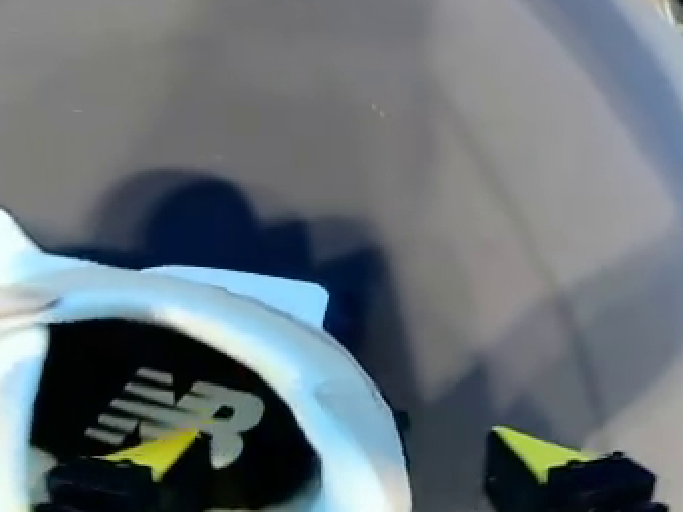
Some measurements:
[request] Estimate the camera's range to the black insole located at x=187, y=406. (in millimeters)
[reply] 130 mm
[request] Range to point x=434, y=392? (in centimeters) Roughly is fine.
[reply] 20 cm
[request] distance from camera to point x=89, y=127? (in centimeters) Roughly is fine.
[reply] 16 cm
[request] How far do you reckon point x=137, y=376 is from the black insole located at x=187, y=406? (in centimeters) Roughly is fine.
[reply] 2 cm
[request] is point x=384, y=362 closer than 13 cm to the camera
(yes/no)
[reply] no
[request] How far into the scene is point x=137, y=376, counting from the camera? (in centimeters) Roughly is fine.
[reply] 13 cm
